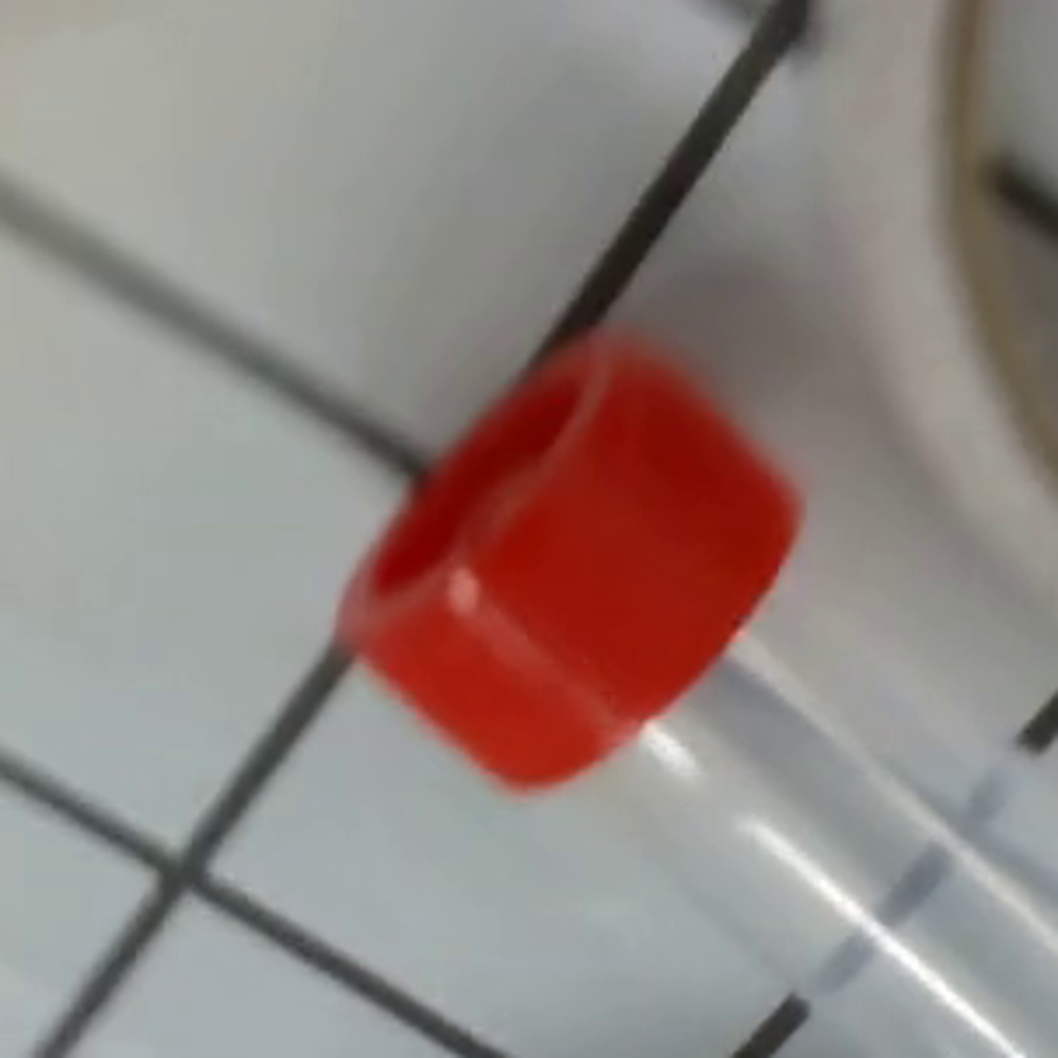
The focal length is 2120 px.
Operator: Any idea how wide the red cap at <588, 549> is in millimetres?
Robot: 28 mm
